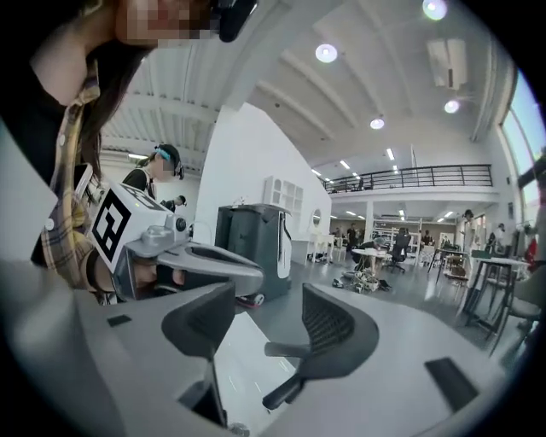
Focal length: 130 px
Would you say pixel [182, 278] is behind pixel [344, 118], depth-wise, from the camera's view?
no

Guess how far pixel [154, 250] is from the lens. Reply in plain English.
It's 0.10 metres away.

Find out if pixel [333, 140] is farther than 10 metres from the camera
no

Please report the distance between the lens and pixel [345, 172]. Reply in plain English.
Somewhere near 6.80 metres.

